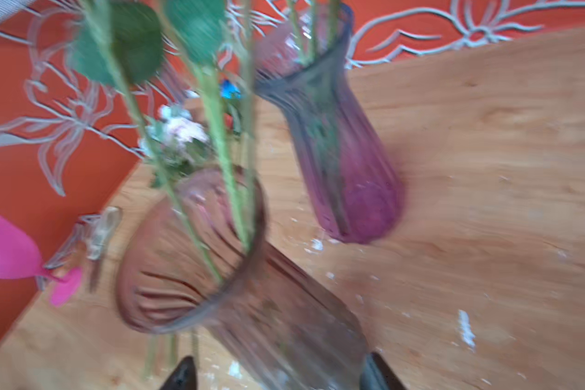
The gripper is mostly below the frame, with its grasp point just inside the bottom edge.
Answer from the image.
Estimate depth: the purple vase at (355, 187). (Unit: centimetres) Format: JSON

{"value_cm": 32.1}

How far do the fingertips need to slide left or right to match up with the purple vase at (355, 187), in centimetres? Format: JSON Use signs: + is right.

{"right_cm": 7.2}

